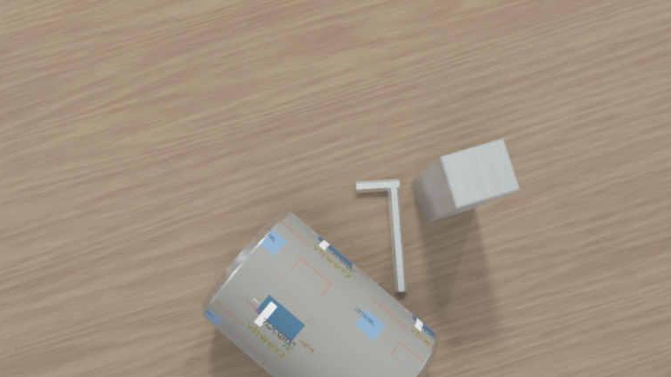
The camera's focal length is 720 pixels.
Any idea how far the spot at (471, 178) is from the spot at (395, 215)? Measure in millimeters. Approx. 88 mm.
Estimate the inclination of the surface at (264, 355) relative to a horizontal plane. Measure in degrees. Approx. 53 degrees.
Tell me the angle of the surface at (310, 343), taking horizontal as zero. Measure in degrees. Approx. 13 degrees.
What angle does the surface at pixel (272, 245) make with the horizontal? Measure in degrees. Approx. 26 degrees.
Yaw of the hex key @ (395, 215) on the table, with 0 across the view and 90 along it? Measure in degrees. Approx. 86 degrees.
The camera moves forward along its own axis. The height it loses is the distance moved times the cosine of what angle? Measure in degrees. Approx. 8 degrees.
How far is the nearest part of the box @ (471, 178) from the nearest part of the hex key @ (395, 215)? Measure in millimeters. Approx. 8 mm.
